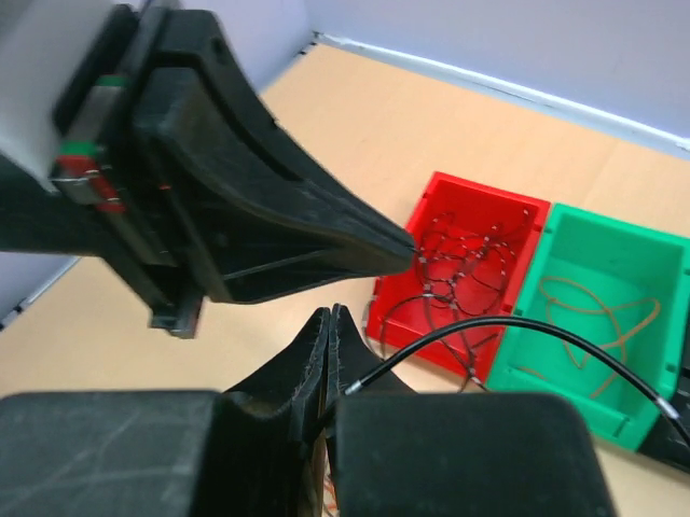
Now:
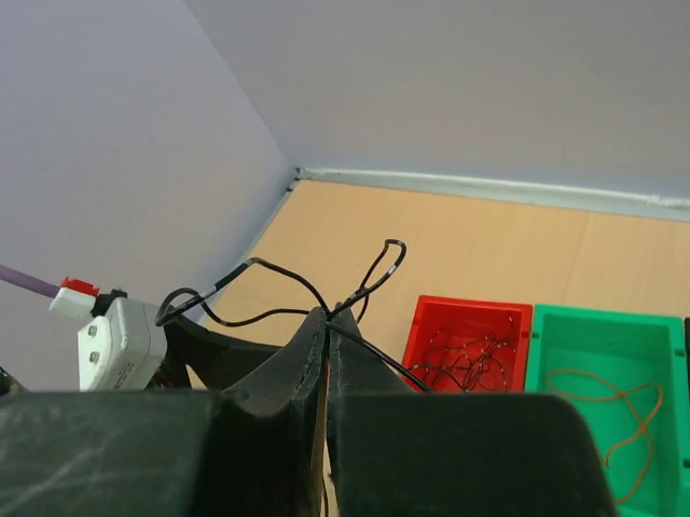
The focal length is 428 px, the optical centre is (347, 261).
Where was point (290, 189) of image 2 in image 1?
[304, 52]
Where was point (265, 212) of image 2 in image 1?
[272, 71]
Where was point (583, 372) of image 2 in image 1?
[576, 283]
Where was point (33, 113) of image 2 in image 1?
out of view
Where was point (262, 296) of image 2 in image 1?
hidden
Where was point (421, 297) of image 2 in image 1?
[435, 173]
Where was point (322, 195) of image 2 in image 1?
[340, 65]
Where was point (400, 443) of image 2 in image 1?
on the gripper
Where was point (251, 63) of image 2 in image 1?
out of view
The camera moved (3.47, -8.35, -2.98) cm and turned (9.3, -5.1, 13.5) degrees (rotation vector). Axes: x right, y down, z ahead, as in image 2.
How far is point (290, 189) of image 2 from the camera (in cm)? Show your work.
Same point in image 1: (304, 52)
Lens distortion: small
Without the rotation = (304, 52) rotated by (-9.3, 5.1, -13.5) degrees = (307, 143)
Disparity in y = 143 - 189 = -46 px
Pixels from centre = 143 - 261 = -118 px
Depth = (focal length * move down - pixels from centre * move ahead) / disparity = (428 * (-8.35) - (-118) * (-2.98)) / (-46) = (-3573.8 - 351.64) / (-46) = -3925.44 / (-46) = 85.3 cm
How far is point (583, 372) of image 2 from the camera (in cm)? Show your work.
Same point in image 1: (576, 283)
Lens distortion: small
Without the rotation = (576, 283) rotated by (-9.3, 5.1, -13.5) degrees = (638, 293)
Disparity in y = 293 - 372 = -79 px
Pixels from centre = 293 - 261 = 32 px
Depth = (focal length * move down - pixels from centre * move ahead) / disparity = (428 * (-8.35) - 32 * (-2.98)) / (-79) = (-3573.8 - (-95.36)) / (-79) = -3478.44 / (-79) = 44.0 cm
